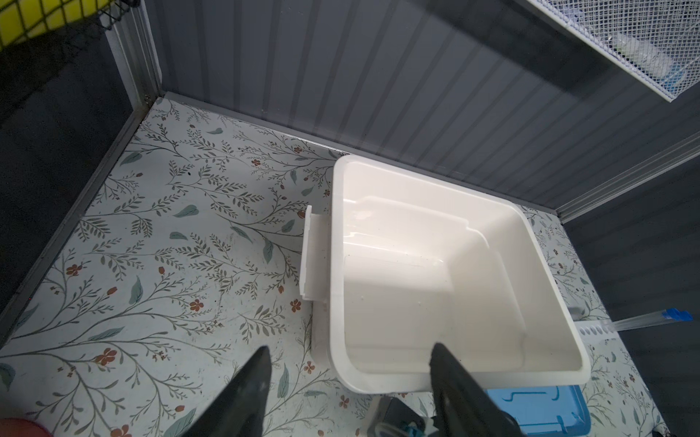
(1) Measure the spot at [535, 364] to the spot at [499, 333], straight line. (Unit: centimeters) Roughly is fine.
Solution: about 6 cm
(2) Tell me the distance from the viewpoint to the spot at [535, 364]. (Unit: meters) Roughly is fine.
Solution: about 0.32 m
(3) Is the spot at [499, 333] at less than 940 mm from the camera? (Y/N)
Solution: Y
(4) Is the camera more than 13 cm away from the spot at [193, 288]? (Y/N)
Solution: Y
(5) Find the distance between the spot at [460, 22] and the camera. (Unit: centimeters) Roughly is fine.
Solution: about 41 cm
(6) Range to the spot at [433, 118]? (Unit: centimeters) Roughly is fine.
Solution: about 56 cm
